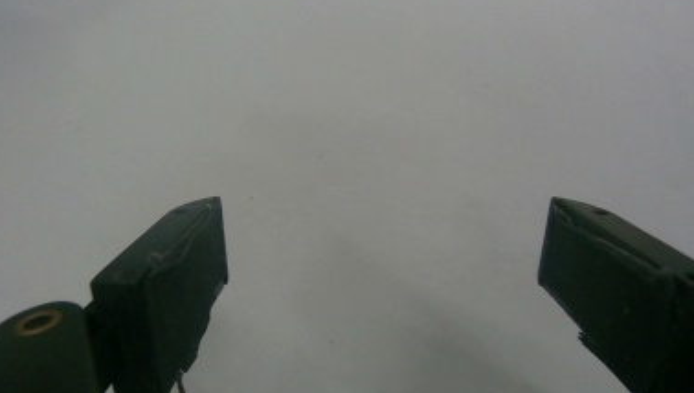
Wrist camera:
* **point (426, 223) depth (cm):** 15.1
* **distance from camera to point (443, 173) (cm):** 16.4
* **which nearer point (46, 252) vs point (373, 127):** point (46, 252)
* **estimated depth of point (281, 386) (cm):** 11.9
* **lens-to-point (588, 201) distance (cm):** 16.1
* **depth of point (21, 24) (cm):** 20.0
